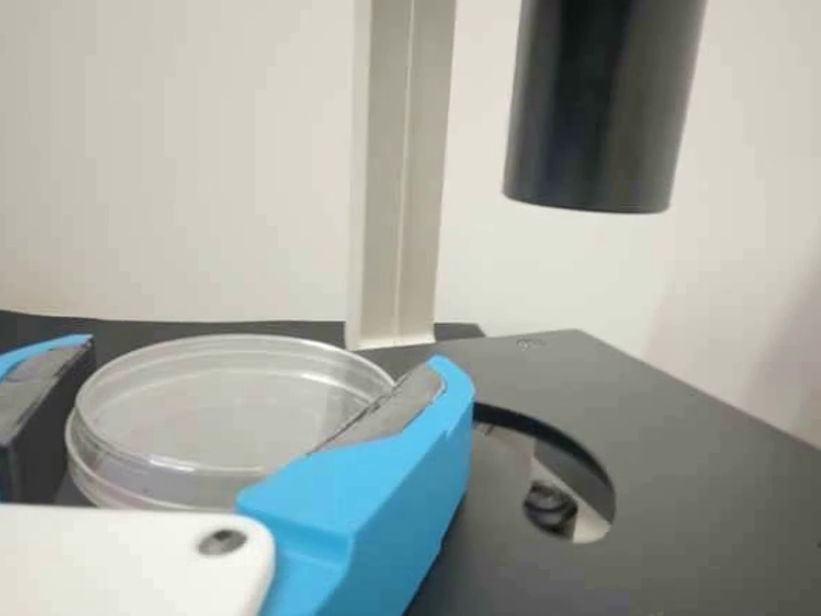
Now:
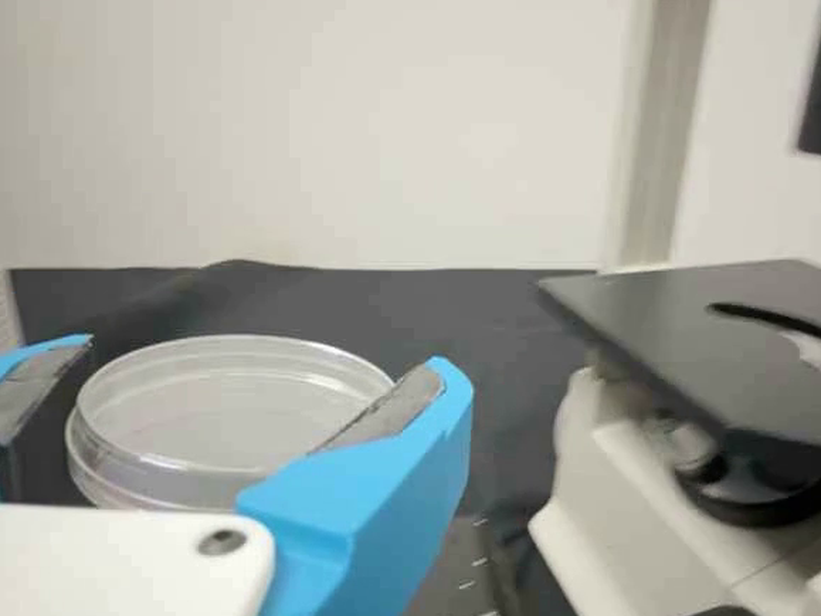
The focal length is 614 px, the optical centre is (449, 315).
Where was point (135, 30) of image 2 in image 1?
out of view
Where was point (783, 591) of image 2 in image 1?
out of view
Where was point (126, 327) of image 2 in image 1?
out of view
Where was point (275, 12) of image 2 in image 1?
out of view
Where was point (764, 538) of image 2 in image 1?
out of view
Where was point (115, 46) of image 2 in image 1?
out of view
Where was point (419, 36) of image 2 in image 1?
out of view
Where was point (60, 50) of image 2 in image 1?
out of view
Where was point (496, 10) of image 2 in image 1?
out of view
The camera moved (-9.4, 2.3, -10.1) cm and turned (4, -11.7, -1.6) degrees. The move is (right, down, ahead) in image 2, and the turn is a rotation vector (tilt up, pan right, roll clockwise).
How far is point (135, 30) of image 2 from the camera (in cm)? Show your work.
Match in image 1: out of view, so can't triangulate
Depth ≈ 81.7 cm
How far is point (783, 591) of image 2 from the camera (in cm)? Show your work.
Match in image 1: out of view, so can't triangulate
Depth ≈ 24.4 cm
